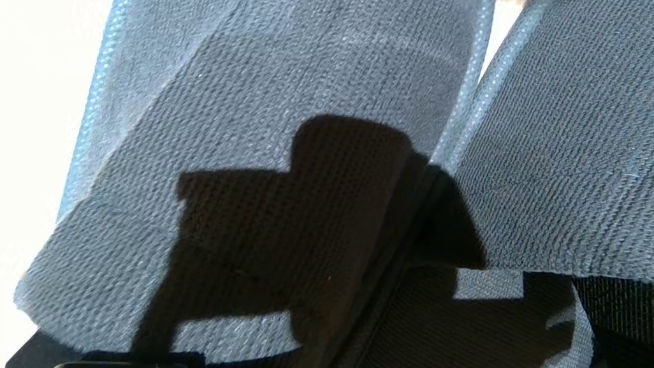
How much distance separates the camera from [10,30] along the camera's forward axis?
124 mm

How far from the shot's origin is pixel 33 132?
13.0 cm

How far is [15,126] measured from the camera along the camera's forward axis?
0.422ft

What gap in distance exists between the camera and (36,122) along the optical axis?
0.426ft
